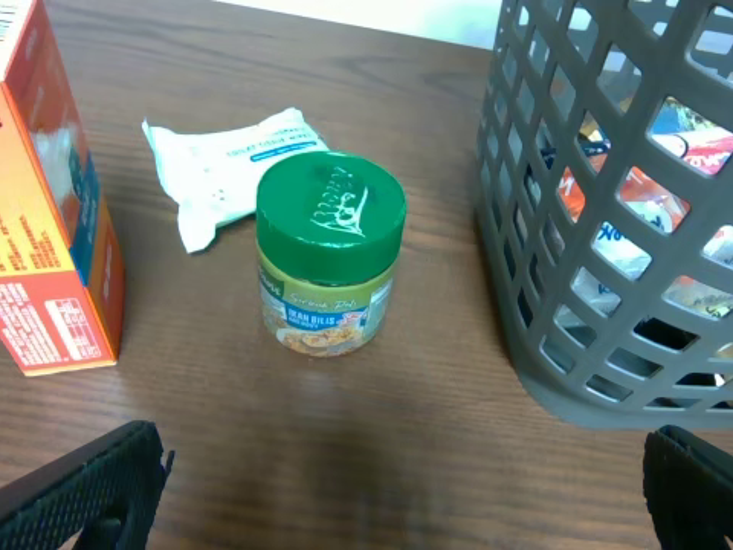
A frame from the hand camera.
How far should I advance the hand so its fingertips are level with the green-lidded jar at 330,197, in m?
0.137 meters.
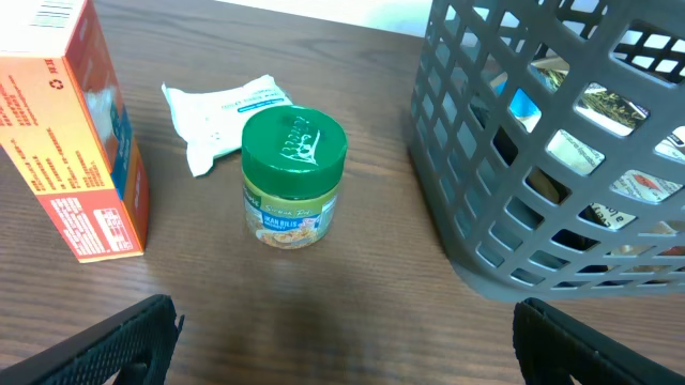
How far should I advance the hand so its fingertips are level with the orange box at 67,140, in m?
0.084 meters.
